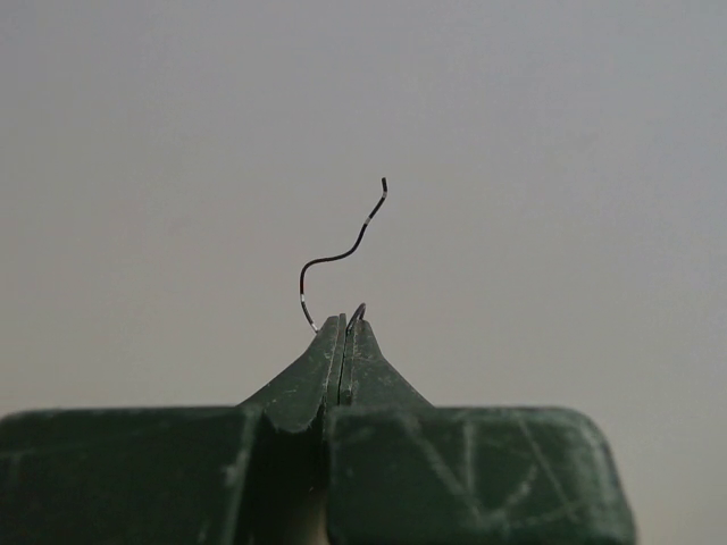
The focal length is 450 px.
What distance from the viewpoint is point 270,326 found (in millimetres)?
248

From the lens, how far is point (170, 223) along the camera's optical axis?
220 mm

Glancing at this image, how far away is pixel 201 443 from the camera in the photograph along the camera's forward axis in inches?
1.29

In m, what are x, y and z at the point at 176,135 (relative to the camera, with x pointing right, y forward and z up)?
(-0.091, 0.210, 0.068)

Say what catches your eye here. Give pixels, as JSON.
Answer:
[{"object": "wire", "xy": [341, 257]}]

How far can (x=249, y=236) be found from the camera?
22.7 centimetres

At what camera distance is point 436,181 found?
9.09 inches

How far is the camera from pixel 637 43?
22.1cm

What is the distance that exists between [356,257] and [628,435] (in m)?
0.259

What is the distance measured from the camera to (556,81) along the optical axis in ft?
0.724

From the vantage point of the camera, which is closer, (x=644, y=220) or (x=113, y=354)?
(x=113, y=354)

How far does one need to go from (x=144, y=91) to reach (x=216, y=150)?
41 mm

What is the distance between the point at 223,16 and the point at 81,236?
0.411ft

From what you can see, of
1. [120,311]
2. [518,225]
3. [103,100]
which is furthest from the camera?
[518,225]

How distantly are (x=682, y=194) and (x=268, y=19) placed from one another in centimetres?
25.3

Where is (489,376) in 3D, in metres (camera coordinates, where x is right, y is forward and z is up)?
(0.083, 0.300, -0.066)

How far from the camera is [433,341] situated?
27.7cm

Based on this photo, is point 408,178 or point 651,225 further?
point 651,225
